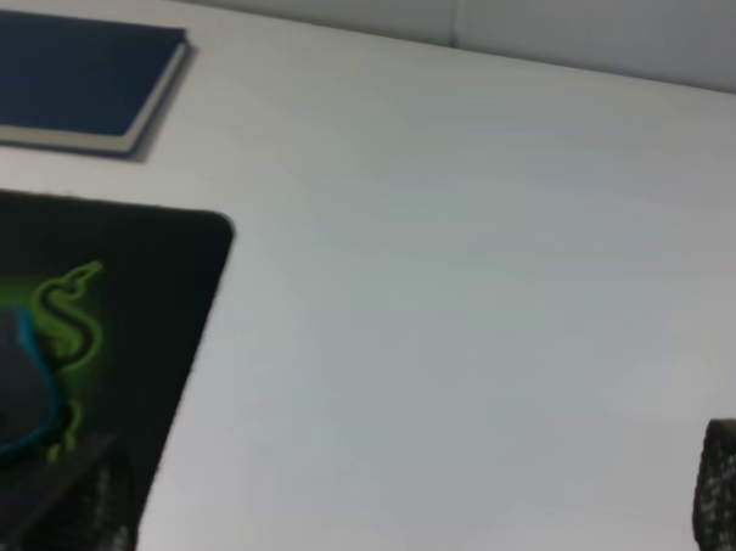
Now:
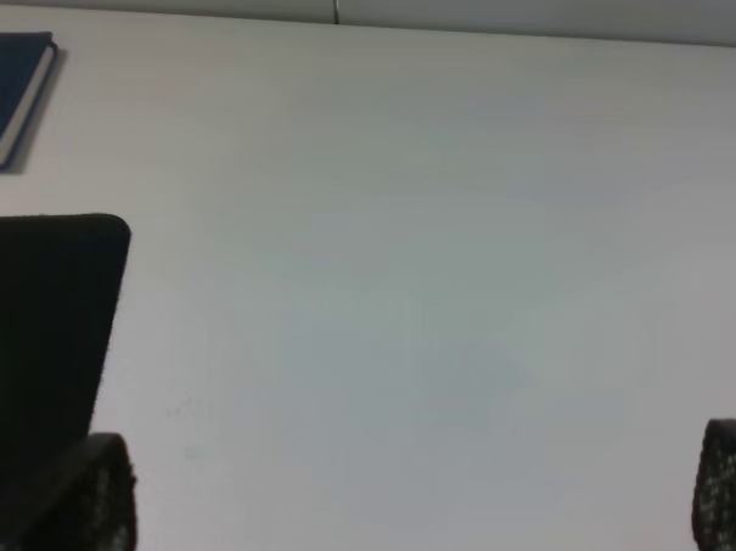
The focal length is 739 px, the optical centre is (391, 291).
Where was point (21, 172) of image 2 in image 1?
[144, 161]
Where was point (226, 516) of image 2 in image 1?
[290, 516]
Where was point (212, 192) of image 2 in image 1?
[314, 203]
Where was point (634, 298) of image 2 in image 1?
[713, 364]
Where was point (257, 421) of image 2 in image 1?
[328, 430]
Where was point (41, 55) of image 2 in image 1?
[174, 50]
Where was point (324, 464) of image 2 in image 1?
[385, 481]
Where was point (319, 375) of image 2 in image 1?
[391, 394]
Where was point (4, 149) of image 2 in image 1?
[131, 137]
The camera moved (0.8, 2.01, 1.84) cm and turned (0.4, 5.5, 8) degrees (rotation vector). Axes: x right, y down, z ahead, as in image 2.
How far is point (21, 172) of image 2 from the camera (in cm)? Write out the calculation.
Same point in image 1: (144, 161)
Lens distortion: small
Without the rotation = (144, 161) rotated by (-0.4, -5.5, -8) degrees = (47, 203)
Shift in y = 203 - 172 = 31 px
Pixels from centre = 203 - 291 = -88 px
Depth = (focal length * move down - pixels from centre * move ahead) / shift = (739 * 2.01 - (-88) * 1.84) / 31 = (1485.39 - (-161.92)) / 31 = 1647.31 / 31 = 53.1 cm
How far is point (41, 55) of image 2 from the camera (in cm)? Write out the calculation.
Same point in image 1: (174, 50)
Lens distortion: small
Without the rotation = (174, 50) rotated by (-0.4, -5.5, -8) degrees = (63, 86)
Shift in y = 86 - 55 = 31 px
Pixels from centre = 86 - 291 = -205 px
Depth = (focal length * move down - pixels from centre * move ahead) / shift = (739 * 2.01 - (-205) * 1.84) / 31 = (1485.39 - (-377.2)) / 31 = 1862.59 / 31 = 60.1 cm
